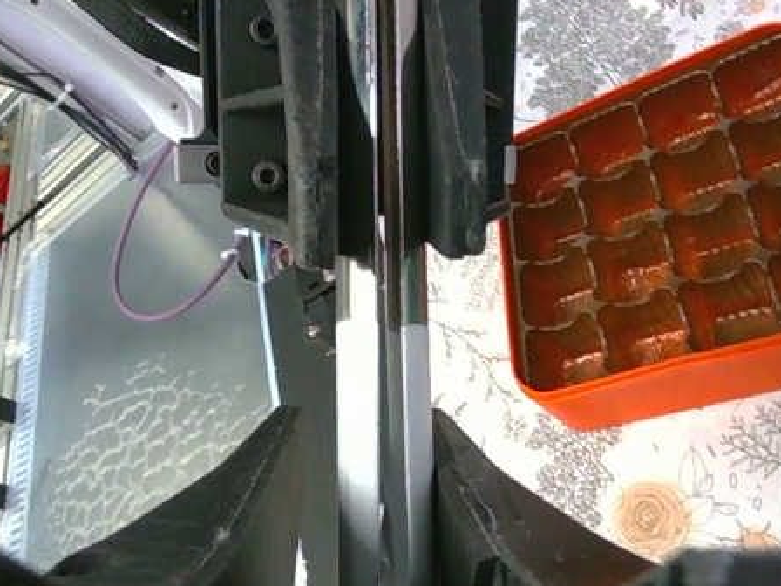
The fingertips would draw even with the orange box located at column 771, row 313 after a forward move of 0.161 m.
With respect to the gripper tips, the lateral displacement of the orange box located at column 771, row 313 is 0.200 m right.
